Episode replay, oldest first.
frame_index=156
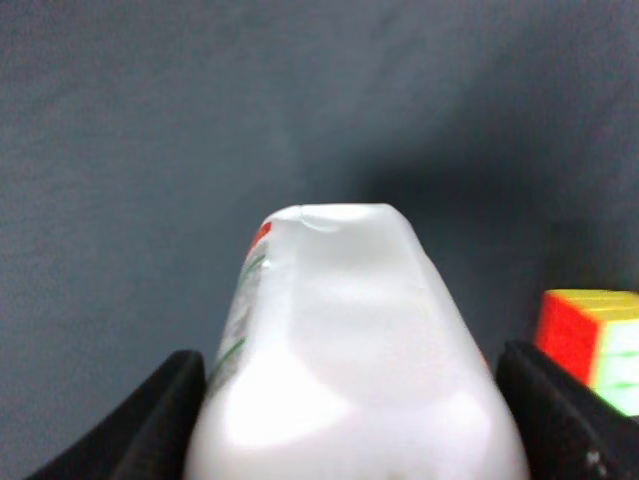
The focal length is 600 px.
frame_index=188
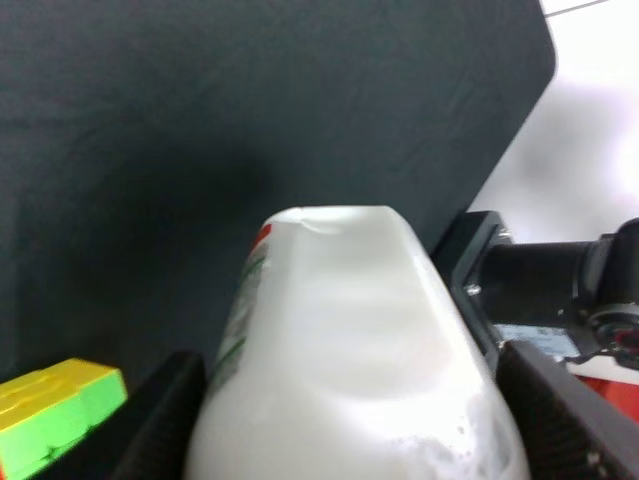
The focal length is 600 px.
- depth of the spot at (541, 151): 77 cm
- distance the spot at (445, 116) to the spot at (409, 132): 6 cm
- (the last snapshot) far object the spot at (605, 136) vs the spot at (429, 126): The spot at (605, 136)
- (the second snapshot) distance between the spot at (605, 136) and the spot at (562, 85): 8 cm
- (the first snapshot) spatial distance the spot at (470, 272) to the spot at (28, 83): 25 cm
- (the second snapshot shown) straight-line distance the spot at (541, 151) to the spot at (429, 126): 28 cm
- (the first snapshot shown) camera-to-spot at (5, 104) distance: 29 cm
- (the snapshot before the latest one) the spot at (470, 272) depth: 36 cm
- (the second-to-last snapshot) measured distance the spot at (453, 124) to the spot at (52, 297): 23 cm
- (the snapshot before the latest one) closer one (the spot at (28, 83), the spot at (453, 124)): The spot at (28, 83)
